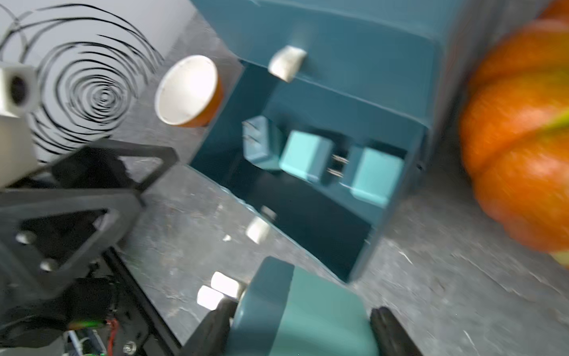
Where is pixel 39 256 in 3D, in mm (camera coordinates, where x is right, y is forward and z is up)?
(-153, 177, -45)

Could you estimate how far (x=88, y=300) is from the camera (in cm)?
39.0

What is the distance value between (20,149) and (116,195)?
0.09 m

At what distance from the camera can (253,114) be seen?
1.006 feet

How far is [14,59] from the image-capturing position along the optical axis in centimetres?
47.1

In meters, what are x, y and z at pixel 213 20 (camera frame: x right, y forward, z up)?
(-0.057, 0.216, 0.118)

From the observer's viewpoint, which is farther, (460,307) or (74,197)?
(460,307)

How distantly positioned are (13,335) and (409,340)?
41.6 cm

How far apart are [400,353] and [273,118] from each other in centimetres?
26.5

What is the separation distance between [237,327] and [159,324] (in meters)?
0.38

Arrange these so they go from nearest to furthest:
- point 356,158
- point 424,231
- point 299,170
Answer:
point 356,158
point 299,170
point 424,231

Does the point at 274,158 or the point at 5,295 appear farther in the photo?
the point at 5,295

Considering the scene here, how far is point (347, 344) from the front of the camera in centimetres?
8.0

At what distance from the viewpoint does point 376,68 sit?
15.0 centimetres

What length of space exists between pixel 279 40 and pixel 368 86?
0.07 metres

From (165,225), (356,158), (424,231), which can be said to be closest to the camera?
(356,158)

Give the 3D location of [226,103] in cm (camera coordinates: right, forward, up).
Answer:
(-5.8, 27.4, 7.1)

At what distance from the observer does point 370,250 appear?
0.19 meters

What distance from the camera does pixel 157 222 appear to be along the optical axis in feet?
1.47

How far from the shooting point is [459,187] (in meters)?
0.28

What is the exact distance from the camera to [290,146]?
0.26 meters

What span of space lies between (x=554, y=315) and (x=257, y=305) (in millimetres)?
295

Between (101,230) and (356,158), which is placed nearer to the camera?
(101,230)
